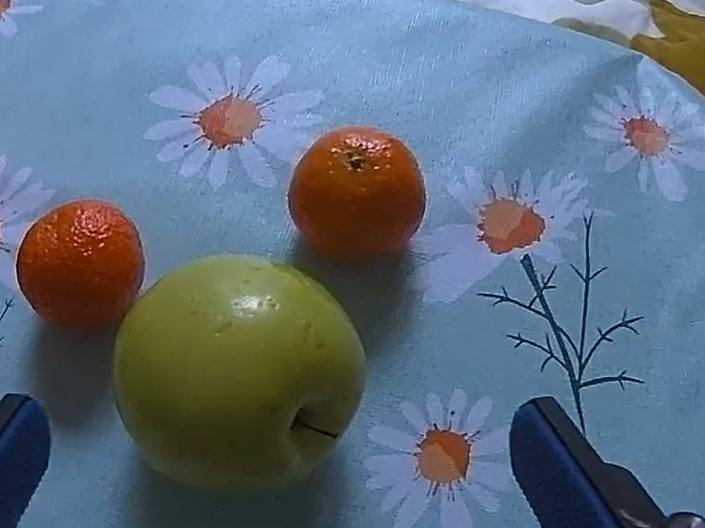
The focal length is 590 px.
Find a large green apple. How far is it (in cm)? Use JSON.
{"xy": [238, 363], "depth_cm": 10.7}
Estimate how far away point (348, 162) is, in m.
0.149
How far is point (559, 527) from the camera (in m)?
0.082
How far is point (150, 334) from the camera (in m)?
0.118
